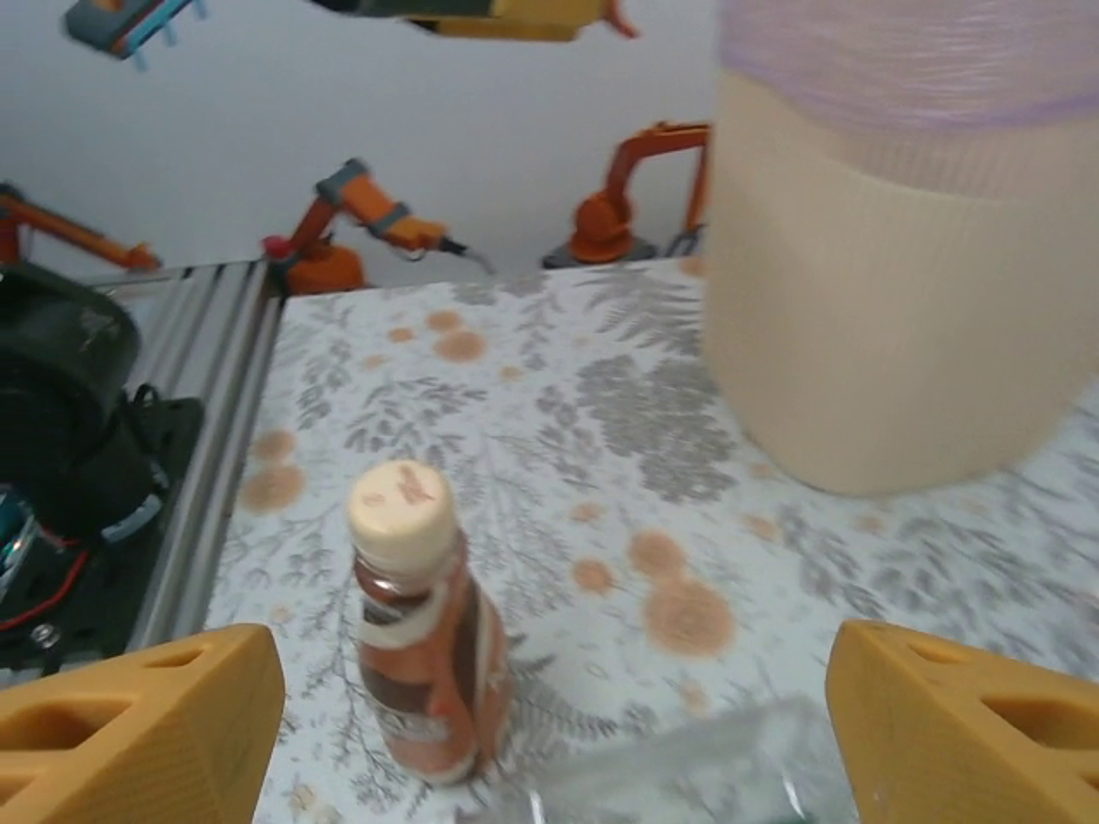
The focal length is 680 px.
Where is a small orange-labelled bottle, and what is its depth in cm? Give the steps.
Pixel: (433, 642)
Edges: (358, 632), (496, 611)
Span in the image = √((496 − 358)² + (632 − 611)²) = 140 px
True span ≈ 5.0 cm
Distance = focal length × true span / span in the image = 680 × 5.0 / 140 = 24.3 cm
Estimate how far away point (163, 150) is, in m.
0.577
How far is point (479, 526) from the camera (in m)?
0.403
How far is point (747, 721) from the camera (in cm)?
31.2
